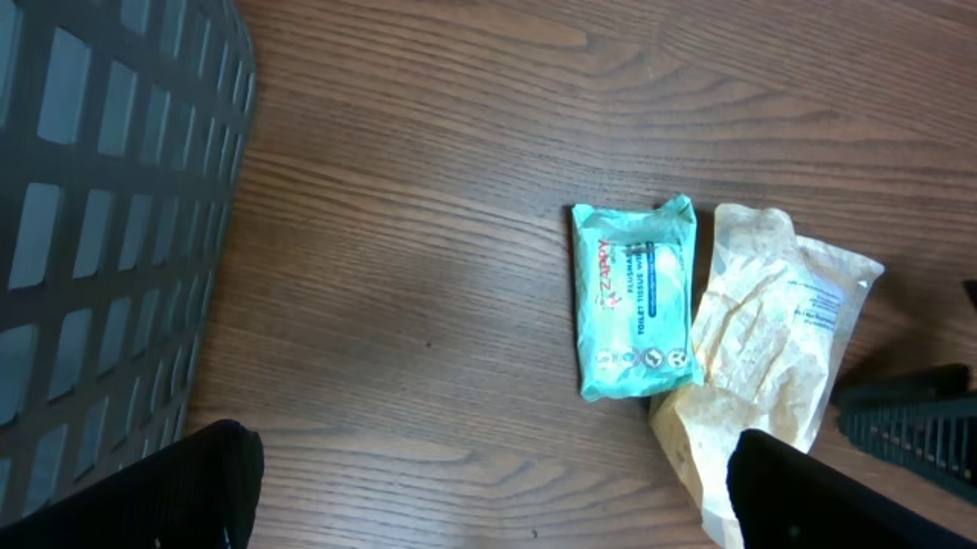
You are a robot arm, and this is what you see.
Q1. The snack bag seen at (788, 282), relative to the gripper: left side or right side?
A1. right

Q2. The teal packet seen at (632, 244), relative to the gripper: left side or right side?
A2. right

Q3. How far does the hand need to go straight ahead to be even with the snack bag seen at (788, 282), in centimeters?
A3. 19.7

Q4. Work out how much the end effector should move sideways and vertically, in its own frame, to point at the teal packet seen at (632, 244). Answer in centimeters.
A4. right 8.8; down 4.6

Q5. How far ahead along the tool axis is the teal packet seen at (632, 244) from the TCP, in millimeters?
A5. 215

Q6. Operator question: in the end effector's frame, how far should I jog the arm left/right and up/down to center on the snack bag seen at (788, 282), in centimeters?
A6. right 18.1; down 6.3

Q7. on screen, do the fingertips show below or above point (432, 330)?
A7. below

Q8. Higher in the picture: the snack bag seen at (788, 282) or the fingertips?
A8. the snack bag seen at (788, 282)

